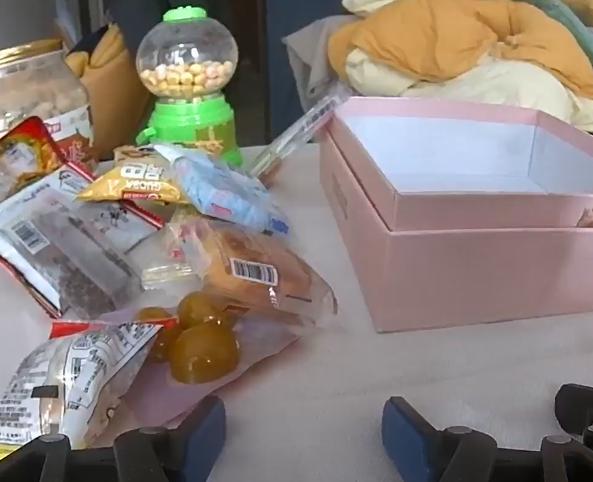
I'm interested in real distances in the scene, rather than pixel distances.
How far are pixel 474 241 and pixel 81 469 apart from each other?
0.163 metres

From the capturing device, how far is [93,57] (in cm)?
132.5

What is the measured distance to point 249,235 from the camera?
0.721ft

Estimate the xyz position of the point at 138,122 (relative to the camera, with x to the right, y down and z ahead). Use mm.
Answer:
(-577, -447, 1582)

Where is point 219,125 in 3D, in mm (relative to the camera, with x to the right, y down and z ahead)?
(-65, -98, 376)

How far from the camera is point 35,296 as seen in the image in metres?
0.207

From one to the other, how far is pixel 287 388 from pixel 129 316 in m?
0.085

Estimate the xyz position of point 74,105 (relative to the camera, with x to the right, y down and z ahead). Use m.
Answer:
(-0.176, -0.113, 0.324)

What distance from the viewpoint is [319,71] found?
1.265 m

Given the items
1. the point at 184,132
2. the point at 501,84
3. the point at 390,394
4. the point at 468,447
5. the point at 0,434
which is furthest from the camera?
the point at 501,84

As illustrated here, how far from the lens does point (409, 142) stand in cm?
36.4

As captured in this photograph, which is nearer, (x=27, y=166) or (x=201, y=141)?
(x=27, y=166)

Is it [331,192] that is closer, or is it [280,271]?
[280,271]

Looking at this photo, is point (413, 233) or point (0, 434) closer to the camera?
point (0, 434)

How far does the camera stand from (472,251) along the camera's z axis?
0.182m

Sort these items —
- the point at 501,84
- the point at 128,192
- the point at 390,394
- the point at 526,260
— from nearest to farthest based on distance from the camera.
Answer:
the point at 390,394 → the point at 526,260 → the point at 128,192 → the point at 501,84

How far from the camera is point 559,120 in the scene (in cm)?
31.3

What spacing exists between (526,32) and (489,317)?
939 millimetres

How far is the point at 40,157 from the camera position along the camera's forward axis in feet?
0.998

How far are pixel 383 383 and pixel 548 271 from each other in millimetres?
97

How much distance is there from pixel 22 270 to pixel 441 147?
1.052ft

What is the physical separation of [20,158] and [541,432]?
1.186 feet

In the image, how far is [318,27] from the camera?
1.393 metres
